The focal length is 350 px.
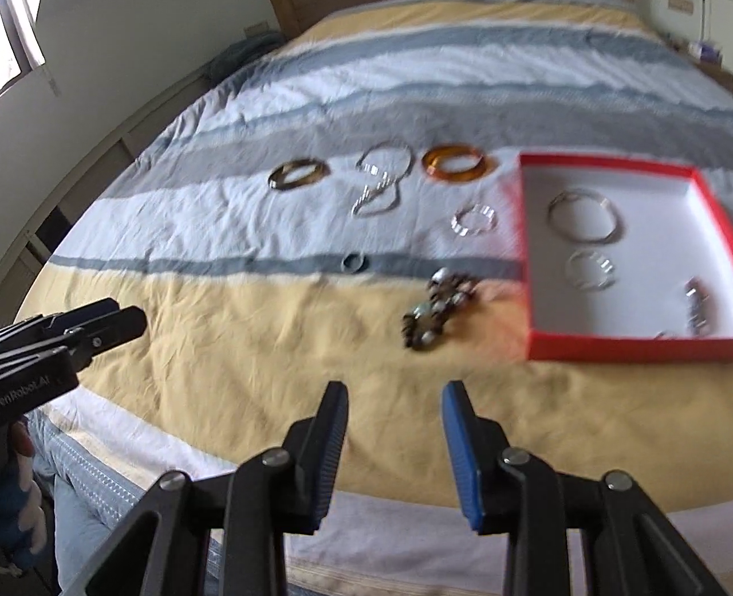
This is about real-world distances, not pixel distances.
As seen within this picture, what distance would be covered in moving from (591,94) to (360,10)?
1.210 metres

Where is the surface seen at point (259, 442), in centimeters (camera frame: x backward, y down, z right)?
(-22.8, 10.2, -7.8)

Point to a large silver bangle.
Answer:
(585, 214)

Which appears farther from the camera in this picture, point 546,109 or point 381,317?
point 546,109

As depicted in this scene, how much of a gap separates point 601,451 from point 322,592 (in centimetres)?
19.1

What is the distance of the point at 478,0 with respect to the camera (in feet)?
3.156

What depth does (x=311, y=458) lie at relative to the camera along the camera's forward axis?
0.078 meters

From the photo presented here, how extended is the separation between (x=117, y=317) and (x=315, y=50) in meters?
1.343

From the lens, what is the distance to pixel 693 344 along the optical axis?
0.503 ft

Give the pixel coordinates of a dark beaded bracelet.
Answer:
(438, 309)

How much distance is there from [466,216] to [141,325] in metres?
0.280

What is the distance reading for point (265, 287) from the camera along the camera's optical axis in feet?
1.073

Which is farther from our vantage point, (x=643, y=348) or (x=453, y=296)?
(x=453, y=296)

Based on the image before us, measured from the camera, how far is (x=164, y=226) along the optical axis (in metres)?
0.490

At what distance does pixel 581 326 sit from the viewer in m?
0.220

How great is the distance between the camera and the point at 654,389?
0.565 feet

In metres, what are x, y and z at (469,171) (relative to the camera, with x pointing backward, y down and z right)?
(-0.352, -0.138, 0.110)

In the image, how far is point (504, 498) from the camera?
0.208 feet

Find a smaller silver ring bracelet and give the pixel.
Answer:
(591, 269)

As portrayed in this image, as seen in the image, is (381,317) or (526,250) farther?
(381,317)
